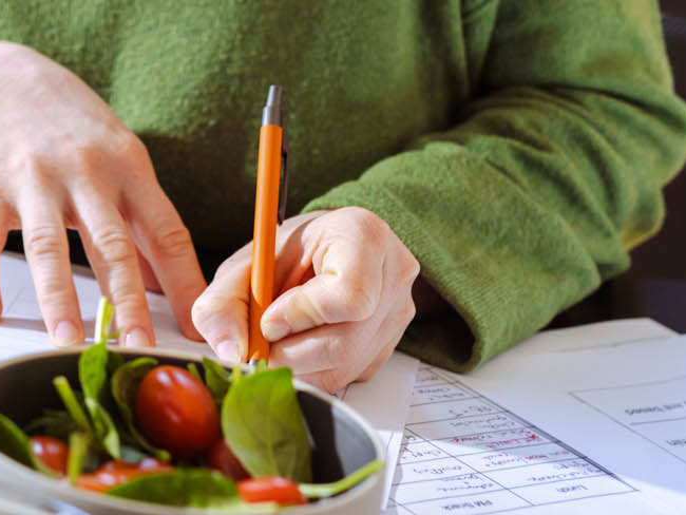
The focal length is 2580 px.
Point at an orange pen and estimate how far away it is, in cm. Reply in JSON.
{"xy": [266, 224], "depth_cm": 116.2}
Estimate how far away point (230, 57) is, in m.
1.515
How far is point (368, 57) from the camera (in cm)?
154.7
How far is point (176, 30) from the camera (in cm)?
152.6
